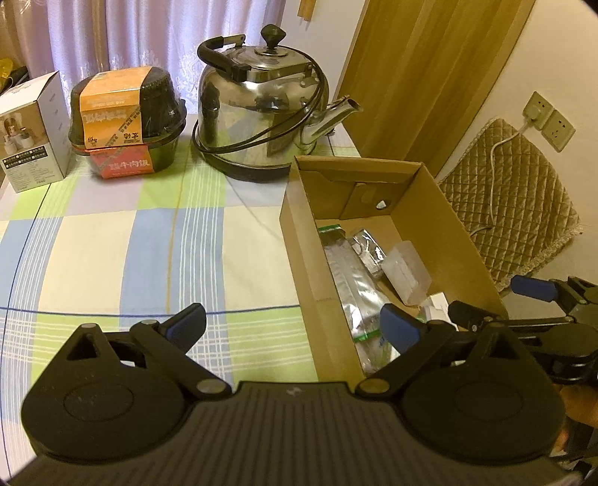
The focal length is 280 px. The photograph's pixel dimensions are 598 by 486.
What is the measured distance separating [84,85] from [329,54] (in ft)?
1.903

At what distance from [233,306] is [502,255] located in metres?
0.695

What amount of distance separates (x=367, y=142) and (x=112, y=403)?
0.811 meters

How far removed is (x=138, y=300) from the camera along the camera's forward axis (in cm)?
32.0

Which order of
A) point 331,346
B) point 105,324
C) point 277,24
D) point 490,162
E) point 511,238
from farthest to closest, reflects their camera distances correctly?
point 277,24 → point 490,162 → point 511,238 → point 105,324 → point 331,346

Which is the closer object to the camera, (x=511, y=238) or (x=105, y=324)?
(x=105, y=324)

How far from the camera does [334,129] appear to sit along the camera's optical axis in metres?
0.616

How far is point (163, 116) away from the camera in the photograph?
14.00 inches

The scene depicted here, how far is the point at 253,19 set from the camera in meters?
1.005

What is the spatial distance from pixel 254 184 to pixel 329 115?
0.178 meters

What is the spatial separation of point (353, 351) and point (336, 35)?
0.701 m

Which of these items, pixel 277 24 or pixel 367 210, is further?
pixel 277 24

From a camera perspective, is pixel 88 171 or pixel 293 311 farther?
pixel 88 171

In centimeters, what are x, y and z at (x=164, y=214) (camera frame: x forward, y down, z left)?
(40.4, -4.0, 20.2)

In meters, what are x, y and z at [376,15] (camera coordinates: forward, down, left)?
(0.433, -0.480, -0.178)

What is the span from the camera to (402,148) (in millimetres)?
792

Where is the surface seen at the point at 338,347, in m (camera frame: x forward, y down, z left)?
(0.239, 0.099, -0.041)

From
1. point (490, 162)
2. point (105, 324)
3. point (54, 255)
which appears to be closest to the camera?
point (105, 324)

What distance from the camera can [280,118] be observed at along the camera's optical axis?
386 mm

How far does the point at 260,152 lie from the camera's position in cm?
42.3

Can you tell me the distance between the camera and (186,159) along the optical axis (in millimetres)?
479

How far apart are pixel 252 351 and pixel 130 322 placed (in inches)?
6.31

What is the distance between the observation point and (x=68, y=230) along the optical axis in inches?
13.53
